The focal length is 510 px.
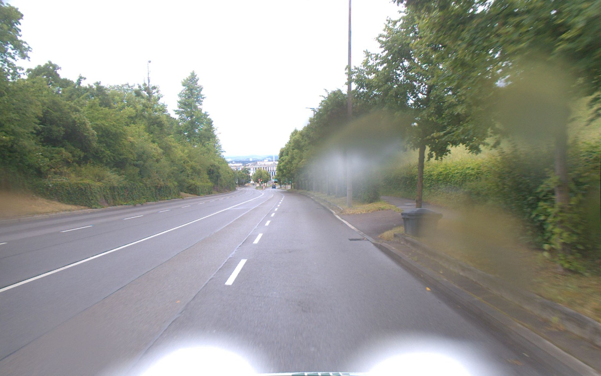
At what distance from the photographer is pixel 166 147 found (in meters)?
56.4

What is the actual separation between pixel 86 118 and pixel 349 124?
15.9 m

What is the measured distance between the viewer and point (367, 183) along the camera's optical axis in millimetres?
28832

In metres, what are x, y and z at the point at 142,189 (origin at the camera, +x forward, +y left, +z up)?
(38.70, 12.46, -0.35)

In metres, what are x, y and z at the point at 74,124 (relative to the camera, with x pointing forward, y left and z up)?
(30.00, 13.72, 3.44)

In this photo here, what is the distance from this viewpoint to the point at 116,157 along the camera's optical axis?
3431cm

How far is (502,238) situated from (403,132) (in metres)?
5.08

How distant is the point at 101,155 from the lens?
32.9 m

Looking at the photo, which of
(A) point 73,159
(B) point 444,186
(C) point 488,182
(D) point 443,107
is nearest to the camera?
(C) point 488,182

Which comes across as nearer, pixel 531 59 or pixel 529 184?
pixel 531 59

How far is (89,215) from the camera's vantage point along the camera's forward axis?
24723mm

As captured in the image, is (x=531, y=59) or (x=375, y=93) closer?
(x=531, y=59)

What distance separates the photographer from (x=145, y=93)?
5608cm

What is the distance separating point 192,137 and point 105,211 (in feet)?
160

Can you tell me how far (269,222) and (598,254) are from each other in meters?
14.7

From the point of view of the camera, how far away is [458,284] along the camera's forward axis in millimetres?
7319

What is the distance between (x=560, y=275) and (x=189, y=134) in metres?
72.4

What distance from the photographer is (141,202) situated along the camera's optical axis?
119 feet

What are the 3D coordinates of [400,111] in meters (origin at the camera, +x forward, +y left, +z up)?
(13.85, -2.61, 1.91)

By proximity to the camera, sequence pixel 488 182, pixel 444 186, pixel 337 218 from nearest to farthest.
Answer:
1. pixel 488 182
2. pixel 337 218
3. pixel 444 186

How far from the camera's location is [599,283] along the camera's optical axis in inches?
244

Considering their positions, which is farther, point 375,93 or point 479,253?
point 375,93

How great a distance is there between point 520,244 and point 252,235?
8.75 metres
